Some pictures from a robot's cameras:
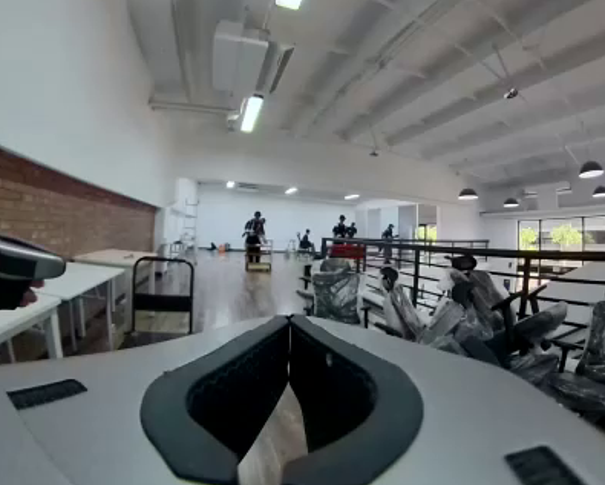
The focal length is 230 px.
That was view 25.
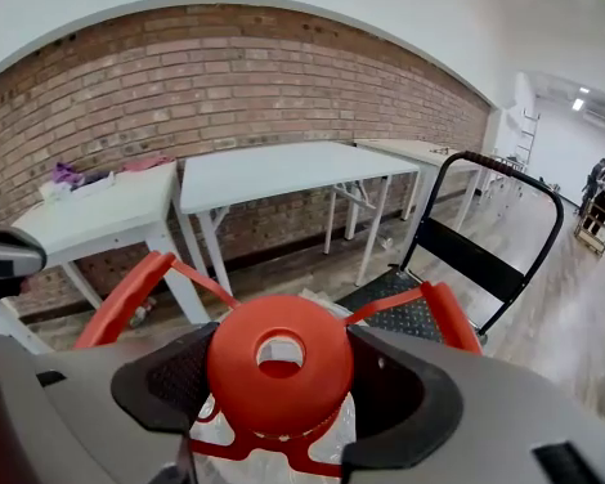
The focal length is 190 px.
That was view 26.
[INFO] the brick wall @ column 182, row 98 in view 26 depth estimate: 0.62 m
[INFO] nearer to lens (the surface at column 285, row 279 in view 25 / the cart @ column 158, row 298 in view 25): the cart @ column 158, row 298 in view 25
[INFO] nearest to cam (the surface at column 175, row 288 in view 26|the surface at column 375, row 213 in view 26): the surface at column 175, row 288 in view 26
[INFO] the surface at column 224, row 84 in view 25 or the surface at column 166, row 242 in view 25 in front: the surface at column 224, row 84 in view 25
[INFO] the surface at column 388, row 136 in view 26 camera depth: 1.30 m
